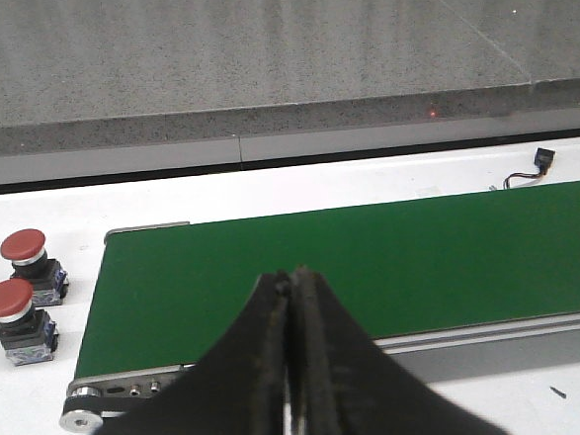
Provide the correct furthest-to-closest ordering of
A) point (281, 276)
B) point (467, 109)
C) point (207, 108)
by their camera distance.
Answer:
point (467, 109)
point (207, 108)
point (281, 276)

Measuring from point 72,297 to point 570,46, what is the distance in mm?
726

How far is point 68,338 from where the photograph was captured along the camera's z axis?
456 mm

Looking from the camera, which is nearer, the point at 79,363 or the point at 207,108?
the point at 79,363

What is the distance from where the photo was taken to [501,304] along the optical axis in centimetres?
38.1

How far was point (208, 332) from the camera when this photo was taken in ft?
1.219

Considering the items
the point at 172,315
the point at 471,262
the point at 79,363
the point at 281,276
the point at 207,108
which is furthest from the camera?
the point at 207,108

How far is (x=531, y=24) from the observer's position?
2.498 feet

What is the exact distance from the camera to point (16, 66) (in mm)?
684

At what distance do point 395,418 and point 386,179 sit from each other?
57.2 cm

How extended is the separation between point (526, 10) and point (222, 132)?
0.582 meters

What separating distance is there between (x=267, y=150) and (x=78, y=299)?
288 millimetres

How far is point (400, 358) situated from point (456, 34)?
0.536 meters

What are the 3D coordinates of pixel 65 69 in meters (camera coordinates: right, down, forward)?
(-0.312, -0.206, 0.670)

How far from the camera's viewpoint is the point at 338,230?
449 mm

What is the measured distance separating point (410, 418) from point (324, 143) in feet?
1.947

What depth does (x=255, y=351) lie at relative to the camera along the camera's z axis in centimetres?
8.0

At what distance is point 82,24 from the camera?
0.807m

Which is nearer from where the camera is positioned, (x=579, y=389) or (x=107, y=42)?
(x=579, y=389)

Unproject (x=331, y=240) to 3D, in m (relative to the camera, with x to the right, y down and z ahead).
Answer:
(0.038, 0.021, 0.440)

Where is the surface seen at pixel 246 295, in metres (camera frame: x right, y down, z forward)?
(-0.035, 0.063, 0.398)

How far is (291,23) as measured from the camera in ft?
2.603

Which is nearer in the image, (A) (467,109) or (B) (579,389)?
(B) (579,389)
